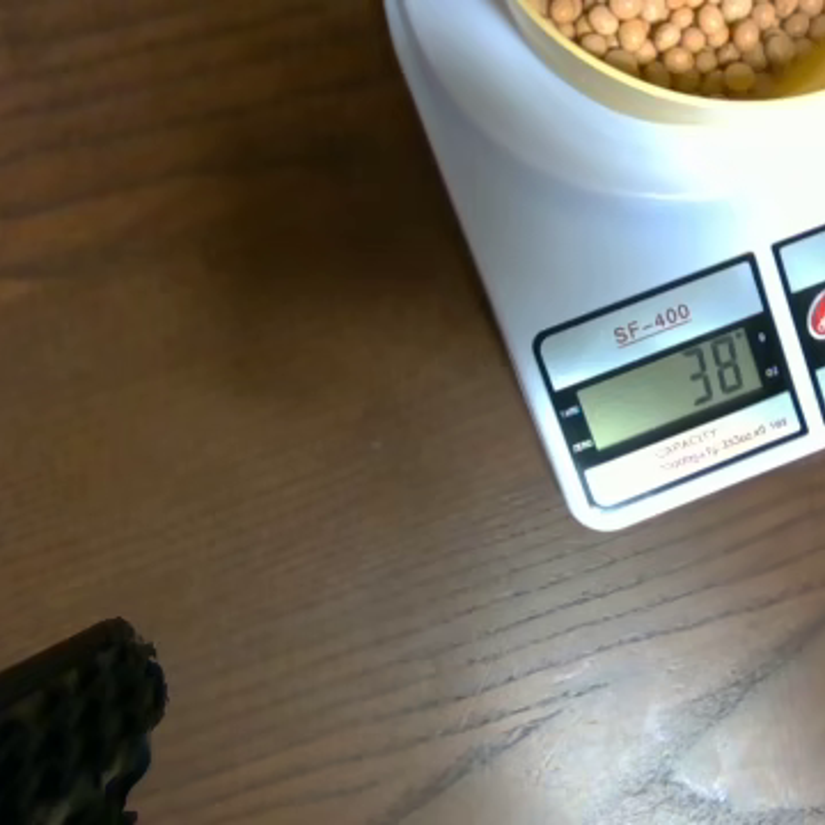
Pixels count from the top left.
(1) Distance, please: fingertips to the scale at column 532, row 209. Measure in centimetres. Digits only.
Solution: 14.1
